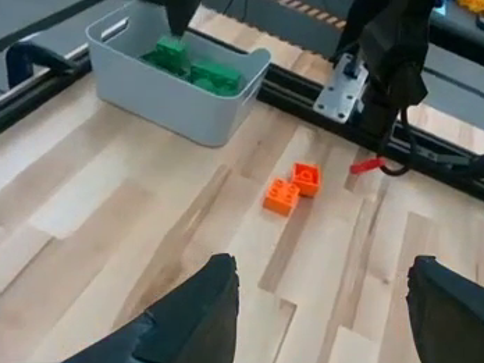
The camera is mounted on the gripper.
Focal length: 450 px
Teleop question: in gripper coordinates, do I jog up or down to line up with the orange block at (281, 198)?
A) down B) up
A

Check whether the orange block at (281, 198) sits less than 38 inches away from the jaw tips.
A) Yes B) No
A

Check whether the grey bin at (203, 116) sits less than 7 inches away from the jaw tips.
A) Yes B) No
B

